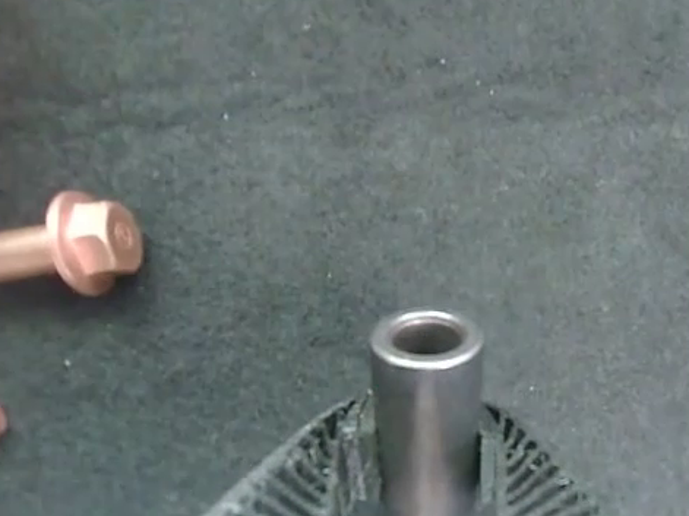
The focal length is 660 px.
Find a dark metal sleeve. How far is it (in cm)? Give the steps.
Pixel: (427, 380)
Edges: (376, 420), (479, 420)
Size in pixels = 479 - 376 = 103 px
Real size ≈ 1.8 cm
Distance from the camera = focal length · real size / size in pixels = 660 · 1.8 / 103 = 11.5 cm
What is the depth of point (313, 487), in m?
0.099
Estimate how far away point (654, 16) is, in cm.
16.1
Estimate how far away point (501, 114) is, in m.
0.156
